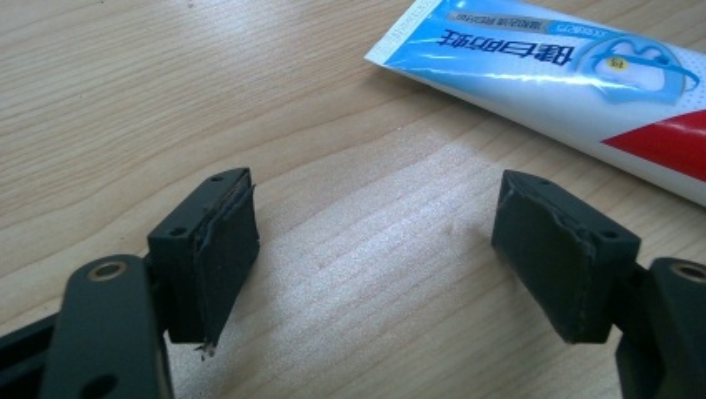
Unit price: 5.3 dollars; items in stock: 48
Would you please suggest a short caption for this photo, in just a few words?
Open gripper near a toothpaste tube
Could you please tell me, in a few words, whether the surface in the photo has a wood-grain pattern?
Yes, it does
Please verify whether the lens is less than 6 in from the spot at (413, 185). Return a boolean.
true
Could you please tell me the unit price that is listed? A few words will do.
5.3 dollars
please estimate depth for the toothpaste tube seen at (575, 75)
4.1 in
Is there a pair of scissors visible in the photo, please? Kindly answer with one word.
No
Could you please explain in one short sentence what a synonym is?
A synonym is a word that means the same or nearly the same as another word.
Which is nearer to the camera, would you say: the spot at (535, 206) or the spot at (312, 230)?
the spot at (535, 206)
